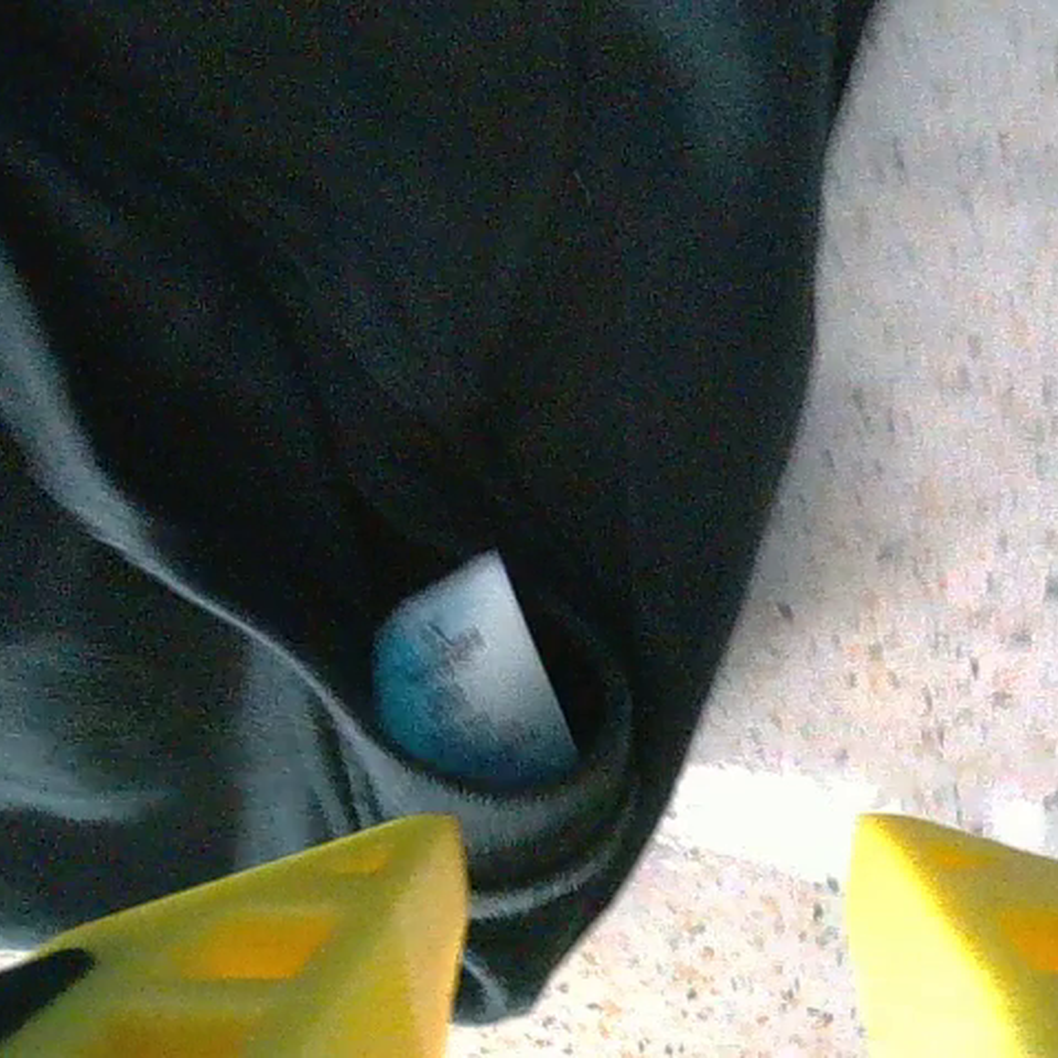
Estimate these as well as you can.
<question>For the part of the black fabric at (333, 298) to be kept by the crop, which half of the frame should be trimmed off, left or right?</question>
<answer>right</answer>
<question>Moving sideways, through which edge could the black fabric at (333, 298) leave the frame only after the longer trip: left or right?</question>
<answer>right</answer>
